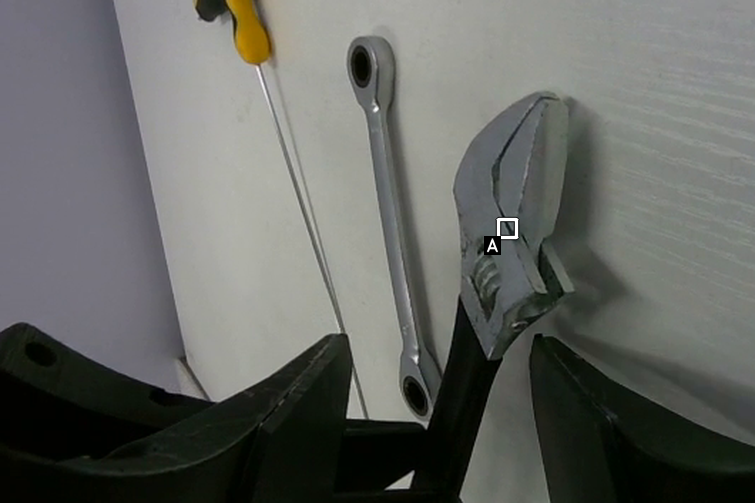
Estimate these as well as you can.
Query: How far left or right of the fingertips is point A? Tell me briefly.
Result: Close to 0.016m right.
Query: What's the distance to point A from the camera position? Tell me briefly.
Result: About 0.128m from the camera.
